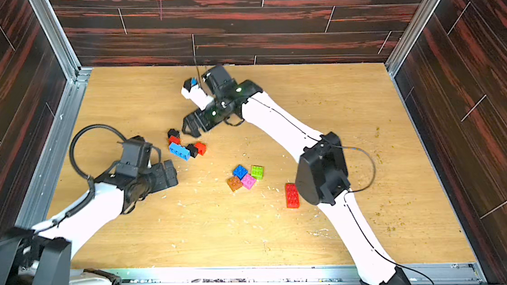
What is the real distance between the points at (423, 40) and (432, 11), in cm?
9.0
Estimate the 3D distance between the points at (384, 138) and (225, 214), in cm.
56.0
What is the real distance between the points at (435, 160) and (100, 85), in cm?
114.0
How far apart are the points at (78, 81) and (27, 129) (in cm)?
30.7
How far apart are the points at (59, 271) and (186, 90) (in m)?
0.553
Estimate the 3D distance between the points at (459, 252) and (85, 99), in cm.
118.2
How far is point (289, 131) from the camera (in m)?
0.661
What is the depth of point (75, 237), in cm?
48.7
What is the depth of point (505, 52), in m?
0.764
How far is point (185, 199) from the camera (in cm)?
92.0
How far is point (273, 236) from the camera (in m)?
0.861
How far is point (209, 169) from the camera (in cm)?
97.3
